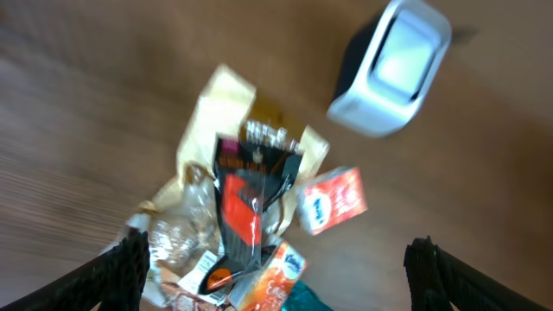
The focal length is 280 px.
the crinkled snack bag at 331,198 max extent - 0.079m
